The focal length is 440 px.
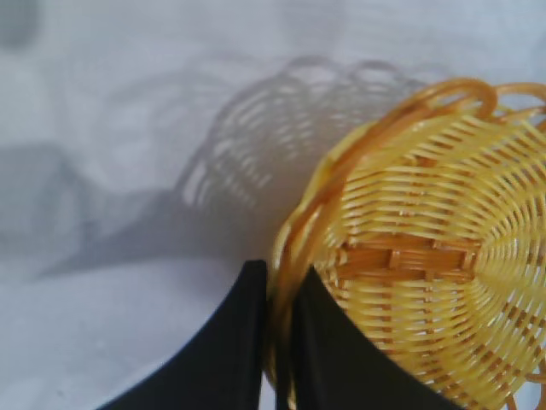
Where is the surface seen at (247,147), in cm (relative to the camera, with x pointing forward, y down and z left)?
(13.4, -1.4, 0.9)

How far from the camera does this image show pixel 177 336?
138mm

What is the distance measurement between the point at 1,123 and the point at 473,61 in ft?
0.585

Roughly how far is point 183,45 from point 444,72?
11.5cm

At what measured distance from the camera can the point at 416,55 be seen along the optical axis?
0.557 feet

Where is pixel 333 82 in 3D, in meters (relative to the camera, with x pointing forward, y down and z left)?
(0.149, -0.037, -0.019)

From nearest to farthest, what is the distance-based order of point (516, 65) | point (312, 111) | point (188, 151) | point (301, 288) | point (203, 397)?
point (203, 397) < point (301, 288) < point (188, 151) < point (312, 111) < point (516, 65)

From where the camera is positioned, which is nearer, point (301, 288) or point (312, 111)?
point (301, 288)

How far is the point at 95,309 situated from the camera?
119 millimetres

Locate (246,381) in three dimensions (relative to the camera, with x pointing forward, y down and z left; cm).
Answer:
(6.8, 2.9, 0.5)

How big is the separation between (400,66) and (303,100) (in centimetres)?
4.8

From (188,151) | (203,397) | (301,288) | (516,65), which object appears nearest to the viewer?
(203,397)

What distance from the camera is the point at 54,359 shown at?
0.115 m

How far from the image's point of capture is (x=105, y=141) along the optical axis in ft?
0.357

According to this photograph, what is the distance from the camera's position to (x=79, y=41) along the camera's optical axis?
10.1cm

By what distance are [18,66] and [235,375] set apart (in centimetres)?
7.8

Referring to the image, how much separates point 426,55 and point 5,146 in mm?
147

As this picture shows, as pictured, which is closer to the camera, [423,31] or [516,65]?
[423,31]

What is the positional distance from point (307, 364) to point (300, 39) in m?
0.098

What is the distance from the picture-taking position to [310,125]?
0.148 m

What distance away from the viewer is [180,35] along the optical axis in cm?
11.4

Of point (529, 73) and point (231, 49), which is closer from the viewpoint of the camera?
point (231, 49)

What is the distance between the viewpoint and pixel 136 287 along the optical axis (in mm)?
125
